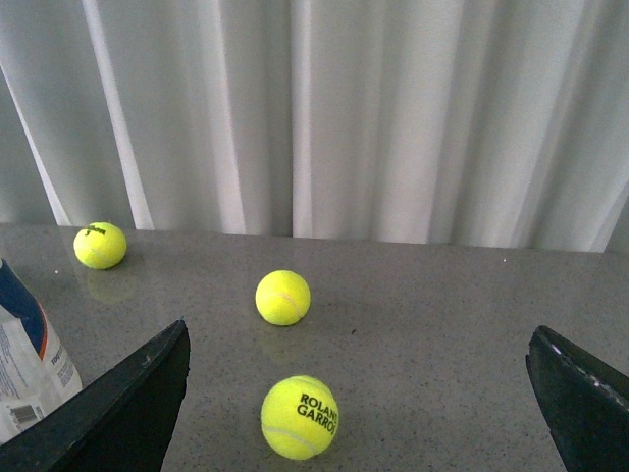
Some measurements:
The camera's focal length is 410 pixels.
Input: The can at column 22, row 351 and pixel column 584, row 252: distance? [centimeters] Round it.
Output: 80
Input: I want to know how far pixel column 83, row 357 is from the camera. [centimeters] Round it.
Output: 46
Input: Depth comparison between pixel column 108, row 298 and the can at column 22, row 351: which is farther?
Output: pixel column 108, row 298
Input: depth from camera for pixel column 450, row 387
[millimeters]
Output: 431
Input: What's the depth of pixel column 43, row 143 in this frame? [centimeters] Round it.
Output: 64
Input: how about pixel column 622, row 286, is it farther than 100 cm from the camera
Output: no
